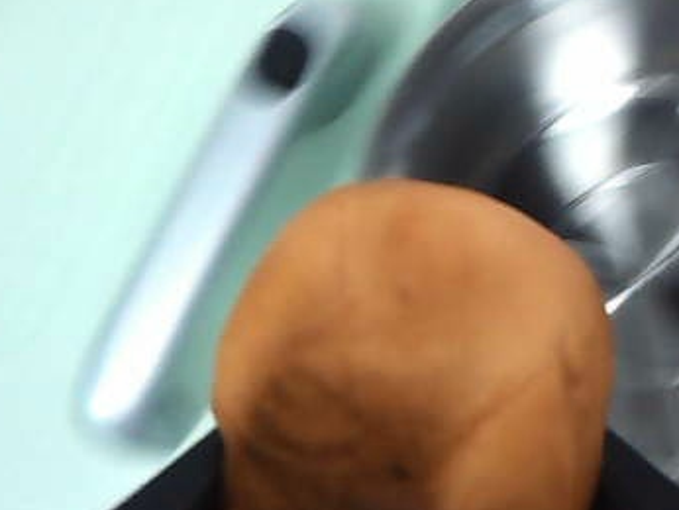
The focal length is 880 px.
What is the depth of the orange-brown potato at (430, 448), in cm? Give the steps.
True size ~ 4.3 cm
Opposite edges: (225, 444), (600, 452)
Apparent size = sqrt((600 - 225)**2 + (452 - 444)**2) = 375 px
Distance from the camera = focal length * true size / apparent size = 880 * 4.3 / 375 = 10.1 cm
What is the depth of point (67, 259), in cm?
28.3
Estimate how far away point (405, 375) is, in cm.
9.8
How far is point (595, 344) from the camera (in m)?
0.105
